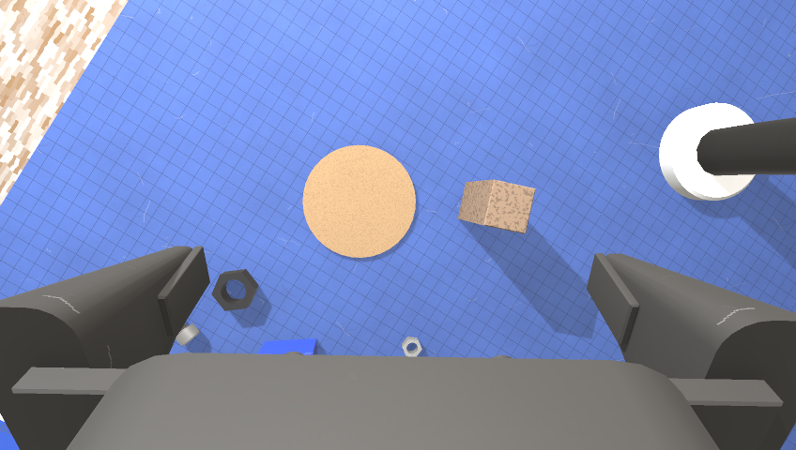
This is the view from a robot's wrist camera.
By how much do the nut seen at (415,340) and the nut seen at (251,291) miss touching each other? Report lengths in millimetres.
About 141 millimetres.
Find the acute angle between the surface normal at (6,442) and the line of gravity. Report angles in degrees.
About 10 degrees.
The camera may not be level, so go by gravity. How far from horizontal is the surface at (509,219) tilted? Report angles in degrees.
About 0 degrees.
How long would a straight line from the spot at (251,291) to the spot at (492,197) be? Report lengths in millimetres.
About 220 millimetres.
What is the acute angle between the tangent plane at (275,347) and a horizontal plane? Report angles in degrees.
About 90 degrees.
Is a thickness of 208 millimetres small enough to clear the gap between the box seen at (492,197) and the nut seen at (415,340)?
No.
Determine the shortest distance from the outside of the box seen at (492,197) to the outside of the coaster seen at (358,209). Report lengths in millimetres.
About 41 millimetres.
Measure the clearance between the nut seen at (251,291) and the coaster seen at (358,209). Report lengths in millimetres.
About 67 millimetres.
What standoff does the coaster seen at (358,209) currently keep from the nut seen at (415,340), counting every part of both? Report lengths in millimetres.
About 83 millimetres.
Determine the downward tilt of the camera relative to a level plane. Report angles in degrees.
About 84 degrees.
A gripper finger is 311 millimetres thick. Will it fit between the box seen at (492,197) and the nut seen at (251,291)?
No.
